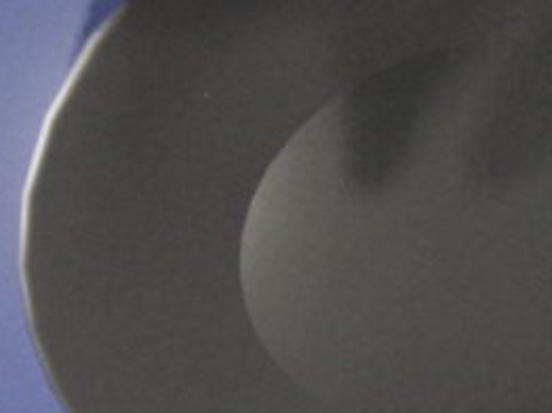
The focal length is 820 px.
camera-to-plate at (472,207) distance: 17.4 centimetres.
sensor-to-spot at pixel (449,403) distance: 20.7 centimetres.
measured depth of the spot at pixel (371,9): 14.6 centimetres.
the spot at pixel (403,256) observed depth: 18.2 centimetres.
the spot at pixel (51,260) depth estimate: 16.4 centimetres.
depth order the spot at pixel (451,293) vs the spot at pixel (205,133) - farther: The spot at pixel (451,293).
the spot at pixel (312,312) z distance from camera: 19.2 centimetres.
